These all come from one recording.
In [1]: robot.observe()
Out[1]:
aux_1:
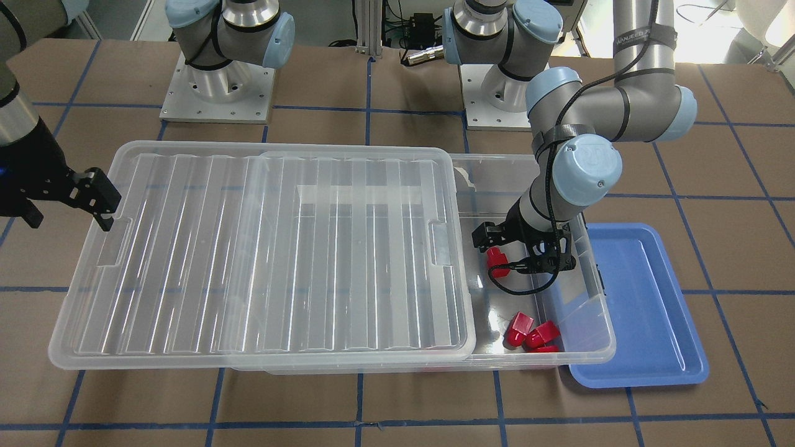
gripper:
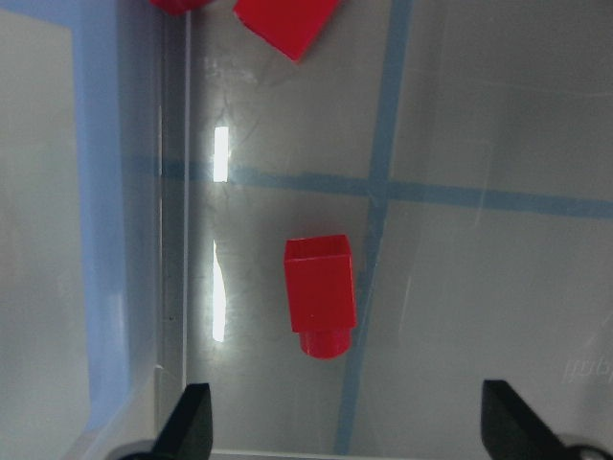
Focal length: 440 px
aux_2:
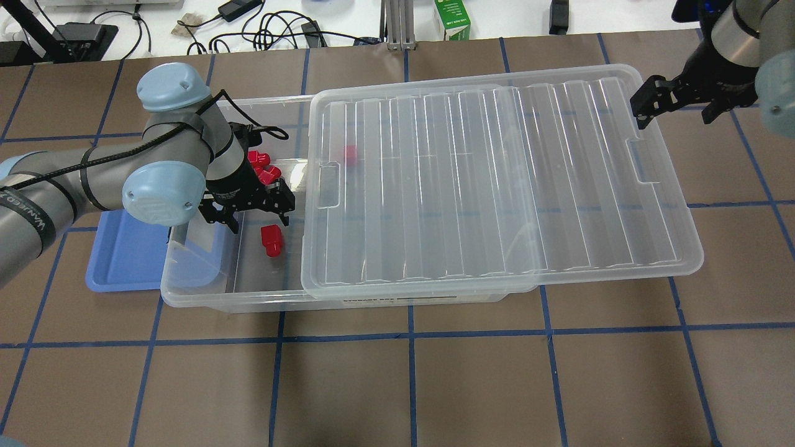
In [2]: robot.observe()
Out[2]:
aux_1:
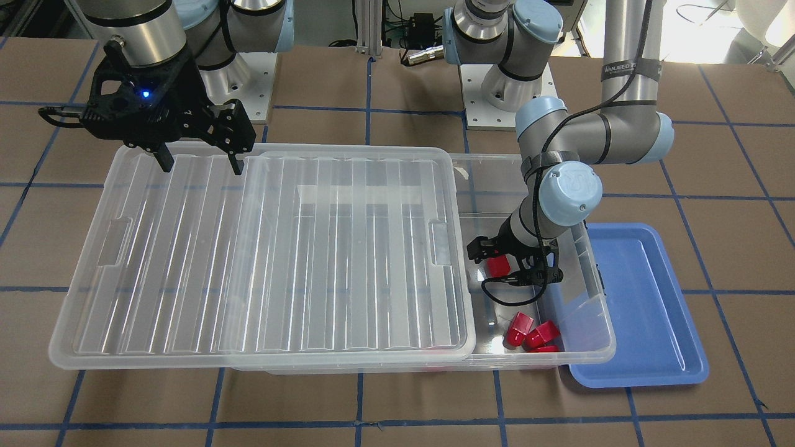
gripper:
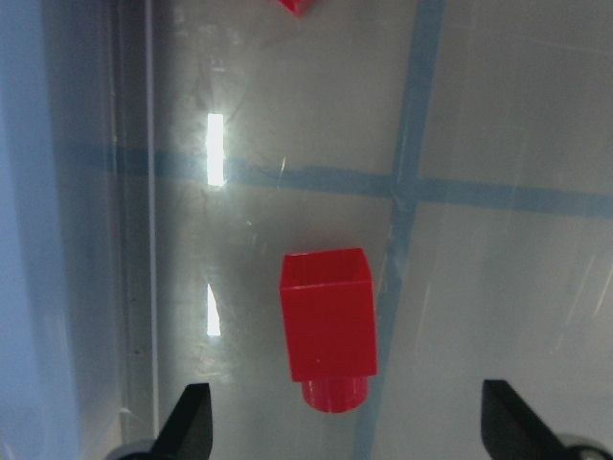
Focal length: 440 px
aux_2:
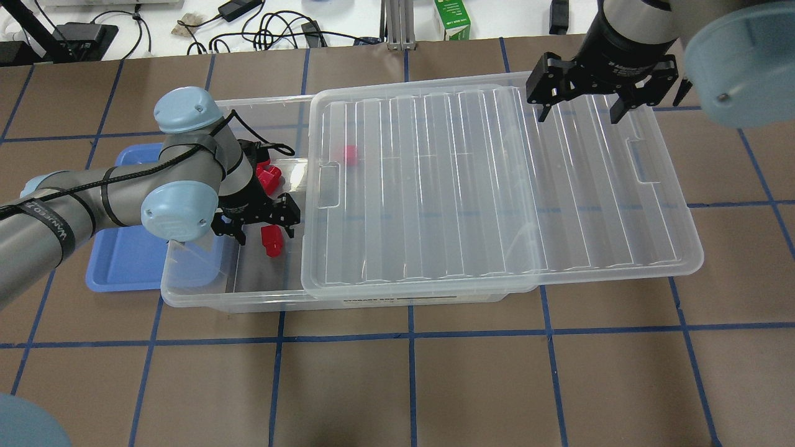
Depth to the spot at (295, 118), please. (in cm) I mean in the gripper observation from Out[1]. Approximately 21.6 cm.
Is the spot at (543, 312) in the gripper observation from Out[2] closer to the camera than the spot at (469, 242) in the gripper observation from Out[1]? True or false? True.
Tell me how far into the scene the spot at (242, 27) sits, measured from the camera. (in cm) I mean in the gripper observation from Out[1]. Approximately 20.3 cm.
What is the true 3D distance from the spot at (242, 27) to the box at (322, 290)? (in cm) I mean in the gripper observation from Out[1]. Approximately 12.6 cm.
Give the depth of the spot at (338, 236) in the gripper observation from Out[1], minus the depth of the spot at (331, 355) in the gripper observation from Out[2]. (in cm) 7.8 cm.
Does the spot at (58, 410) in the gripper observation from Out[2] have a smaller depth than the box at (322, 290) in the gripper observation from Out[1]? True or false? True.
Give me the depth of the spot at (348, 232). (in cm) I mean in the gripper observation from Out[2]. Approximately 18.0 cm.
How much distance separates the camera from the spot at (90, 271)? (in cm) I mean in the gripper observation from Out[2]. Approximately 16.2 cm.
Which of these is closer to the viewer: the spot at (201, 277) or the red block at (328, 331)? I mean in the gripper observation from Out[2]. The red block at (328, 331).
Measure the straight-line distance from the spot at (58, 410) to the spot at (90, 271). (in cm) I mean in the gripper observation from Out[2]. Approximately 4.9 cm.
